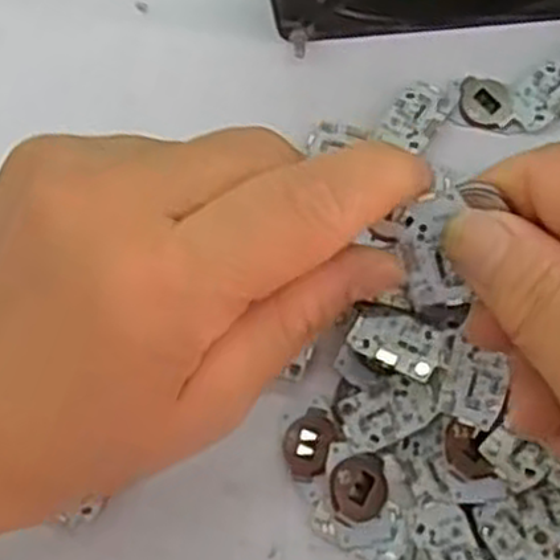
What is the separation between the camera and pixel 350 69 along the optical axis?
343 millimetres

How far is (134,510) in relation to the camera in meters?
0.311

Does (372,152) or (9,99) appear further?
(9,99)

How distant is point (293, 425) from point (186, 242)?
133mm

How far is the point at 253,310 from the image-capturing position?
21.3cm

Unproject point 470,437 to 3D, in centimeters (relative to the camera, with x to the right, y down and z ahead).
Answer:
(5.5, 4.5, 28.0)

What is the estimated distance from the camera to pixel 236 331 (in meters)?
0.213

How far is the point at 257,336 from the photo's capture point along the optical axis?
0.215m

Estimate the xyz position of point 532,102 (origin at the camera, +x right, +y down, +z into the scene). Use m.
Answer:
(0.089, -0.062, 0.325)

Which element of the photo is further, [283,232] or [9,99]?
[9,99]

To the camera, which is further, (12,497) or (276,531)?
(276,531)

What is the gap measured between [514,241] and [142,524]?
16.1 centimetres

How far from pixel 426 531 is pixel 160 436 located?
0.106 m

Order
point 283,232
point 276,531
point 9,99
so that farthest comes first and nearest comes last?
1. point 9,99
2. point 276,531
3. point 283,232

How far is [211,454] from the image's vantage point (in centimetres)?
31.1

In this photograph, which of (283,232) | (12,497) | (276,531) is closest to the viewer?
(283,232)

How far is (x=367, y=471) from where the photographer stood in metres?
0.294

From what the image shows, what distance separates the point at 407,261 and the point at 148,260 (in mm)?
69

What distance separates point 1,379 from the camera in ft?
0.650

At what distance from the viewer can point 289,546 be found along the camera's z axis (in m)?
0.303

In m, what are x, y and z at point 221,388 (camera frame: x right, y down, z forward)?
(-0.012, 0.023, 0.215)

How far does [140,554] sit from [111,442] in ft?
0.366
